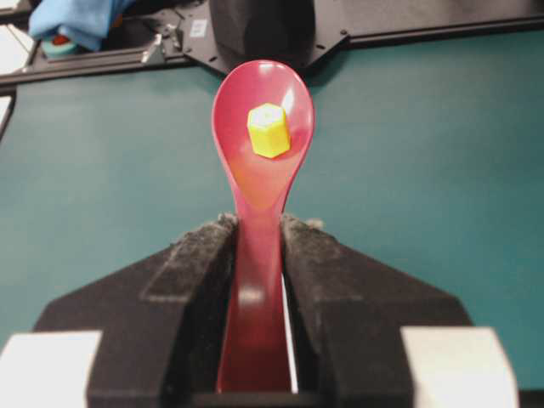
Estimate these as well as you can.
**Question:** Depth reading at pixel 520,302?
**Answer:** 43.4 centimetres.

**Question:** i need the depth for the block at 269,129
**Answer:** 17.0 centimetres.

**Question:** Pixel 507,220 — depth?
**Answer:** 48.6 centimetres.

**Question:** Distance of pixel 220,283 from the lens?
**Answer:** 11.7 centimetres.

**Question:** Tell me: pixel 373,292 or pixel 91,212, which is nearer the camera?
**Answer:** Pixel 373,292.

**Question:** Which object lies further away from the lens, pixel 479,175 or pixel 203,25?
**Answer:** Pixel 203,25.

